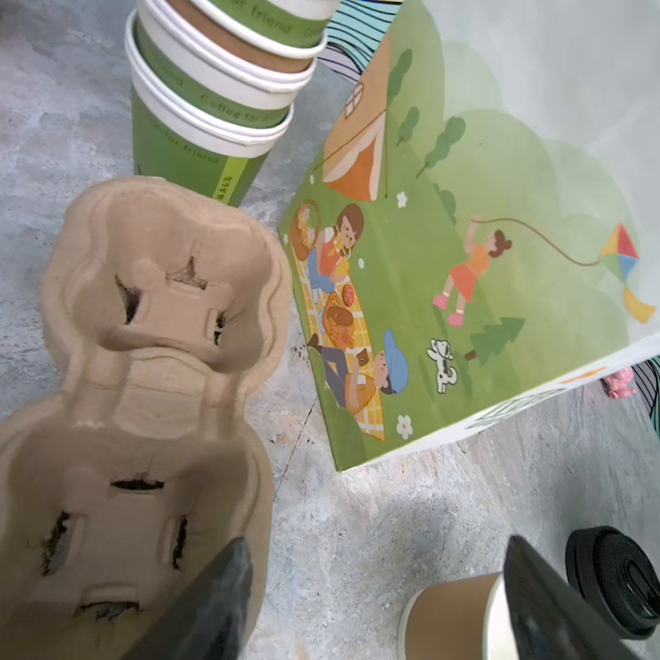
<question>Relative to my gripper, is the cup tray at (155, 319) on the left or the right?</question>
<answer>Left.</answer>
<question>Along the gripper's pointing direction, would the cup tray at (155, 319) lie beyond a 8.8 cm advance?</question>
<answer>Yep.</answer>
